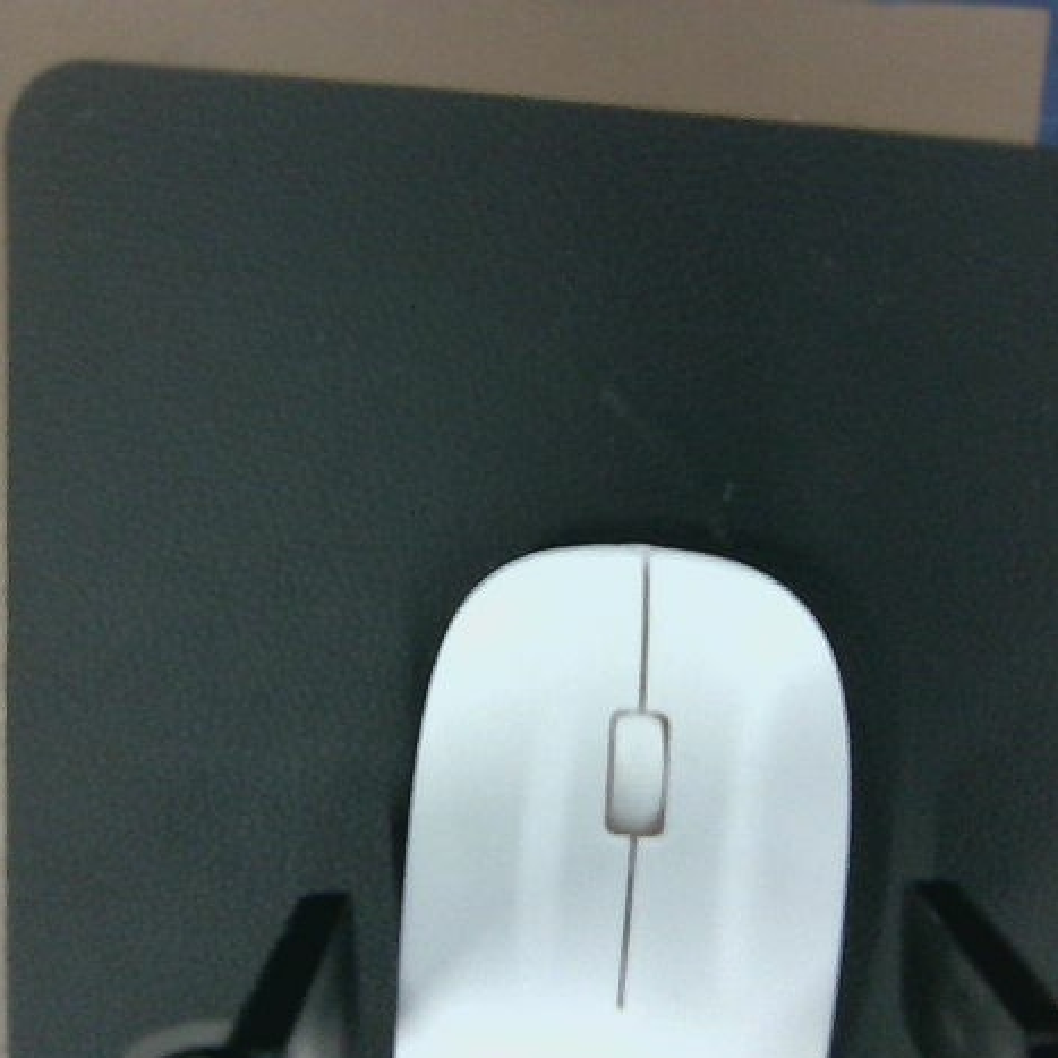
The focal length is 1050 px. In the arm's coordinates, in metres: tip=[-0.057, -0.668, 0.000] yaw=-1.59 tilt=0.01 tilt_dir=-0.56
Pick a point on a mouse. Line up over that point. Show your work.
Mouse: pixel (628, 828)
Going straight down, the gripper lands at: (623, 923)
Gap right in the image ~ 0.000 m
Gap up in the image ~ 0.022 m
Image right, in the arm's axes = (cos(yaw), sin(yaw)) = (cos(-1.59), sin(-1.59)) = (-0.019, -1.000)
Image up, in the arm's axes = (-sin(yaw), cos(yaw)) = (1.000, -0.019)
Move = gap right * image right + gap up * image up = 0.000 * (-0.019, -1.000) + 0.022 * (1.000, -0.019) = (0.022, 0.000) m
Target = tip + move = (-0.057, -0.668) + (0.022, 0.000) = (-0.035, -0.668) m
Distance to move = sqrt(0.022**2 + 0.000**2) = 0.022 m
Lined up to begin with (within 0.02 m)? 0.022 >= 0.02, so no
